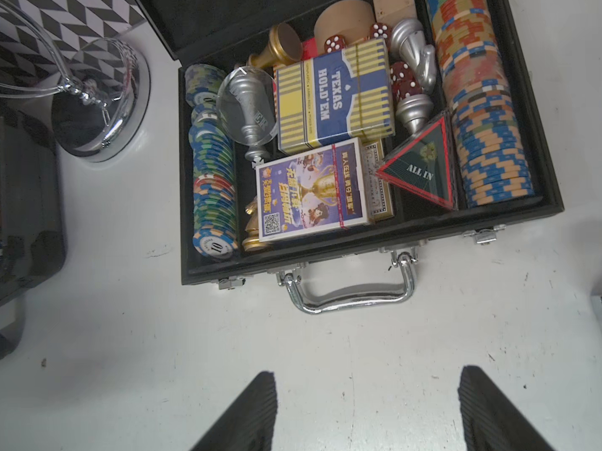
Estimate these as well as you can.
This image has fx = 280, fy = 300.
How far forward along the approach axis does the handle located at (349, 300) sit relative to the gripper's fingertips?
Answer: roughly 105 millimeters
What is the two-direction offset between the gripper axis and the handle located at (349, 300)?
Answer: right: 4 millimeters / down: 61 millimeters
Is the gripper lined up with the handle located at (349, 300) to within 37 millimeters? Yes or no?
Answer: no
